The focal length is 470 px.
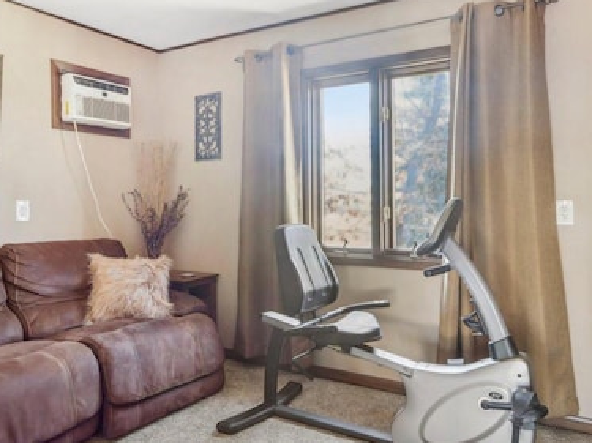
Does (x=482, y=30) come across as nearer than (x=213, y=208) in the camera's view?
Yes

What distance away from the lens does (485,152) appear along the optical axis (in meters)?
2.48

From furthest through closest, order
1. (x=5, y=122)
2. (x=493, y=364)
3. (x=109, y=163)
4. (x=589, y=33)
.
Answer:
(x=109, y=163) → (x=5, y=122) → (x=589, y=33) → (x=493, y=364)

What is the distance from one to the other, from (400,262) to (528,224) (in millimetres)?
799

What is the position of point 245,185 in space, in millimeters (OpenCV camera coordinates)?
(-347, -258, 3321)

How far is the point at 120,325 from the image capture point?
2661 millimetres

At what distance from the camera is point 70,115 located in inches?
128

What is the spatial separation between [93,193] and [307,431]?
2231mm

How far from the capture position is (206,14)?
3.18m

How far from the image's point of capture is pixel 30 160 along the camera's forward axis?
3127mm

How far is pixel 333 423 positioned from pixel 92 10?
293 cm

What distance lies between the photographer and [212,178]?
3.68m

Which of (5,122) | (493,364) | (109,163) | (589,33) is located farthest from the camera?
(109,163)

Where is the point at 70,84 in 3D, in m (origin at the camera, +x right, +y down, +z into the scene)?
(-1.52, -0.93, 3.23)

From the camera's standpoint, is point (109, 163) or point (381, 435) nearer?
point (381, 435)

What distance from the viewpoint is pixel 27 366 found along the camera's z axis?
2139mm

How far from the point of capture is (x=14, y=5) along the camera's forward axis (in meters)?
3.00

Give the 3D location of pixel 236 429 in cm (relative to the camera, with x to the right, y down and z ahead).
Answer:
(-30, 105, 246)

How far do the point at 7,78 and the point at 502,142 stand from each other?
2.97m

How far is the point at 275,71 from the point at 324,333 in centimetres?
185

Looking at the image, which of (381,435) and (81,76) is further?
(81,76)

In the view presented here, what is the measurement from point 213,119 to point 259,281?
4.30ft

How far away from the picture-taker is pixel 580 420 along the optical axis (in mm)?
2408
